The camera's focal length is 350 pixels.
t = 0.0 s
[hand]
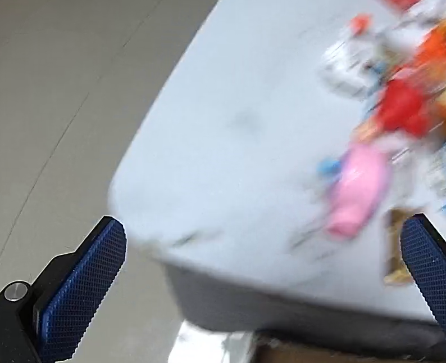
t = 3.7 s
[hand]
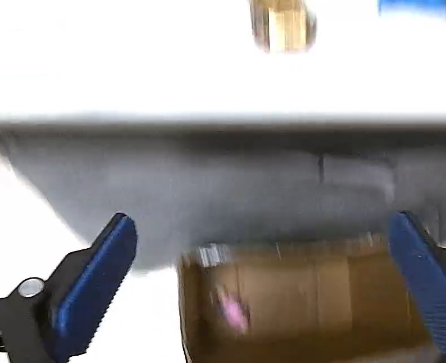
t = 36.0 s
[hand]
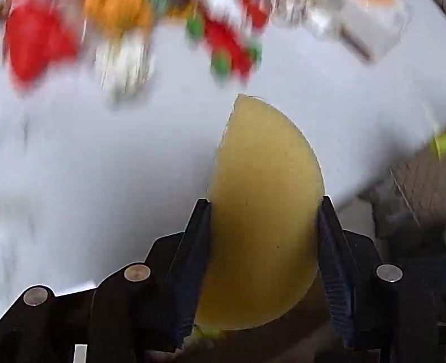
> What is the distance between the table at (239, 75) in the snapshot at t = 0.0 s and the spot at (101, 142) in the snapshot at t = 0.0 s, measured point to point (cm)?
Approximately 95.9 cm.
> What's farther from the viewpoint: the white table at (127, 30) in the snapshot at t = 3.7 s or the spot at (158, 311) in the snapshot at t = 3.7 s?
The spot at (158, 311) in the snapshot at t = 3.7 s.
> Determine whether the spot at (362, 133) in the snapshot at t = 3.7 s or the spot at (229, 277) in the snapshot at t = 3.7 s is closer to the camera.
The spot at (362, 133) in the snapshot at t = 3.7 s.
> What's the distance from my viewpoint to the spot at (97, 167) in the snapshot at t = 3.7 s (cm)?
Approximately 24.8 cm.
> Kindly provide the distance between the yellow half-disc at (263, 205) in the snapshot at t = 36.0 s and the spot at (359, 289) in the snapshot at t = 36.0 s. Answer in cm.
Approximately 4.3 cm.
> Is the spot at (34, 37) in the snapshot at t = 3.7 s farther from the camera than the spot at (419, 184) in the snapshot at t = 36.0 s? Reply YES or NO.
NO.
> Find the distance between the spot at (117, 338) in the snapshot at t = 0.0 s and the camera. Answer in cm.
Approximately 90.0 cm.
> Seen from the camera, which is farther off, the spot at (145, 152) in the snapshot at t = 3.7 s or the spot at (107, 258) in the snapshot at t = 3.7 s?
The spot at (145, 152) in the snapshot at t = 3.7 s.
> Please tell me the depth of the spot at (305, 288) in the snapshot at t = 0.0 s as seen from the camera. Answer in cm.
Approximately 25.7 cm.
